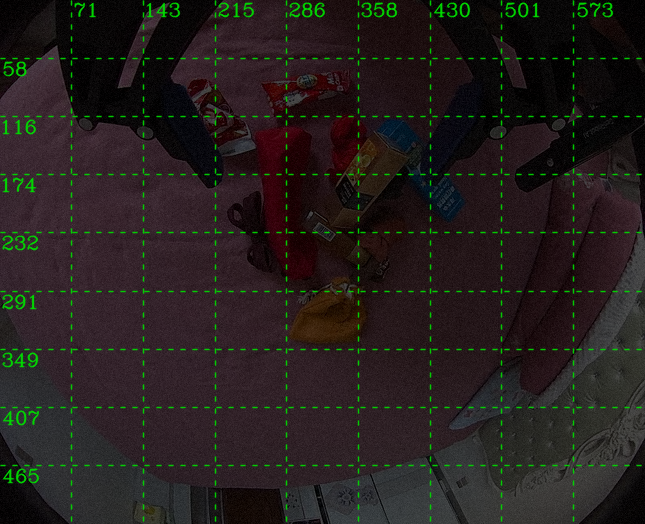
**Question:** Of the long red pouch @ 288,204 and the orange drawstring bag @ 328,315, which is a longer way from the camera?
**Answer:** the orange drawstring bag

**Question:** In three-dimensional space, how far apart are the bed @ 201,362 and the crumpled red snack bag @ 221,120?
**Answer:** approx. 40.6 centimeters

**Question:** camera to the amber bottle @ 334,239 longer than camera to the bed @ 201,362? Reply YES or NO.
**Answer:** NO

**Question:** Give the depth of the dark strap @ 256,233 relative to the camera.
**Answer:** approx. 28.3 centimeters

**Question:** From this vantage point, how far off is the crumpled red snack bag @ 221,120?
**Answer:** approx. 22.1 centimeters

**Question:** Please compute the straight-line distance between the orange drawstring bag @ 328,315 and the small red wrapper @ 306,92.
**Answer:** approx. 32.4 centimeters

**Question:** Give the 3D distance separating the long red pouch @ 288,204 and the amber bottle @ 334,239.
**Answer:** approx. 8.5 centimeters

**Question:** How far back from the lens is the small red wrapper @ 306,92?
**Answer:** approx. 24.2 centimeters

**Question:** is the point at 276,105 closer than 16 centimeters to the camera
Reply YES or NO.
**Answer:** NO

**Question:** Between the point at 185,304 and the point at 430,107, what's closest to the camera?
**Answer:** the point at 430,107

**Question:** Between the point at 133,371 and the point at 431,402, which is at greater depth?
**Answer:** the point at 431,402

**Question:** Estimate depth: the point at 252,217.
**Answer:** approx. 26.2 centimeters

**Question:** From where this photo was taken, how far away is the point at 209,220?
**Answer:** approx. 29.8 centimeters

